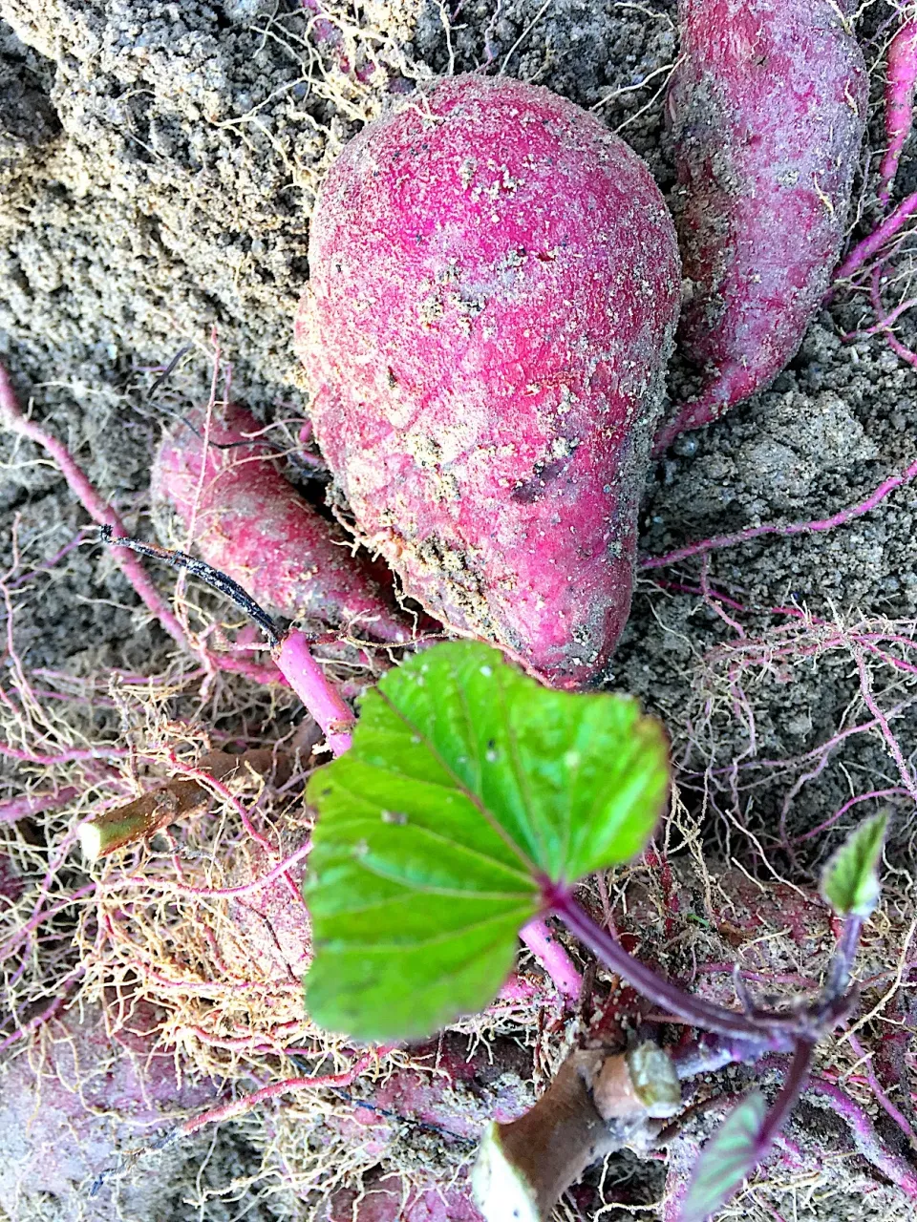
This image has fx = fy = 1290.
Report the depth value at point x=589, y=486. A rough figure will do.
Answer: About 0.34 meters.
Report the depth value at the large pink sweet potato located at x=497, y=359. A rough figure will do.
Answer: About 0.33 meters.
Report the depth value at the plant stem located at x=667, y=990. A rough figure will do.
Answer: About 0.23 meters.
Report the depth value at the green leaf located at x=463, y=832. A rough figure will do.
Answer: About 0.25 meters.
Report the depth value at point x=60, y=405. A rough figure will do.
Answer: About 0.43 meters.
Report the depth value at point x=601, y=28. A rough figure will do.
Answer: About 0.36 meters.
